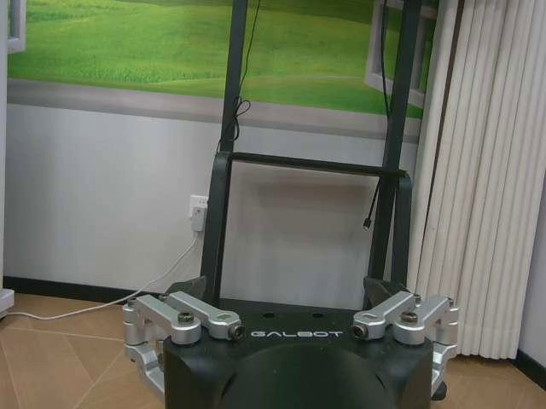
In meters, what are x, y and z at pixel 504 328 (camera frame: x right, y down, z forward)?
(0.667, 0.393, 0.835)

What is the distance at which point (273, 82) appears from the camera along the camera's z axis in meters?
0.898

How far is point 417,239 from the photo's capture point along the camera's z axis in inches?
32.65

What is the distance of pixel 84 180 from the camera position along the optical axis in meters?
0.931

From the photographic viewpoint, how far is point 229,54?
785 mm

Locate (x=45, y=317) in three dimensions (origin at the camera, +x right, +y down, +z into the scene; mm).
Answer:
(-649, 364, 842)

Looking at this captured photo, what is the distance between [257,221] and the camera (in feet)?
3.089

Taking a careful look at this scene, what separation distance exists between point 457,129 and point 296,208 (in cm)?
49.9

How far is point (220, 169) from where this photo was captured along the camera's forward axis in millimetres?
723

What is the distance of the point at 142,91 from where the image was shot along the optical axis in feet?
2.963

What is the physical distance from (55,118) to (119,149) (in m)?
0.219

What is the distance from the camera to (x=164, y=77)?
2.947 feet

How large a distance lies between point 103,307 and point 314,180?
77.1 centimetres

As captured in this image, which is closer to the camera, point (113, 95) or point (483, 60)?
point (483, 60)

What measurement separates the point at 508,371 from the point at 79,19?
1.615 m

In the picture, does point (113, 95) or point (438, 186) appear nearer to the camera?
point (438, 186)

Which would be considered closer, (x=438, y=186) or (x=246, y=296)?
(x=438, y=186)

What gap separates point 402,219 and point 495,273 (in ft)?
1.177

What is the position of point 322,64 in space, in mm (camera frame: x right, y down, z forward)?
(157, -385, 891)

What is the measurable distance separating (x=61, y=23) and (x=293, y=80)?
2.358 ft

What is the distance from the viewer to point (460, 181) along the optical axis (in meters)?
0.803
